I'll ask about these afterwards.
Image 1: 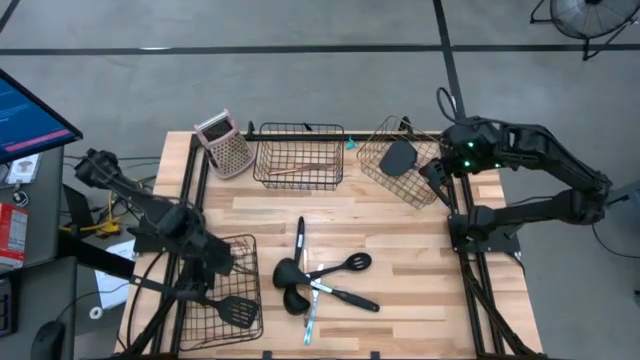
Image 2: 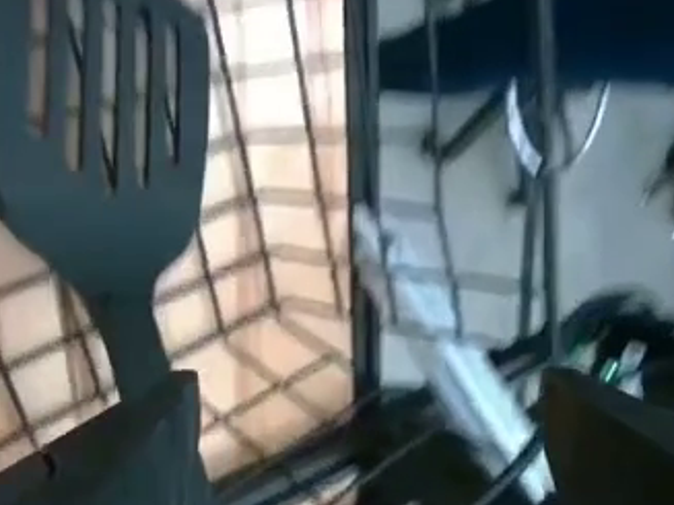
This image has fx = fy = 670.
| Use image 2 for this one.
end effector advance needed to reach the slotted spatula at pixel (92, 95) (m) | 0.14 |
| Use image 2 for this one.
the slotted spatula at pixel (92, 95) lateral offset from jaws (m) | left 0.09 |
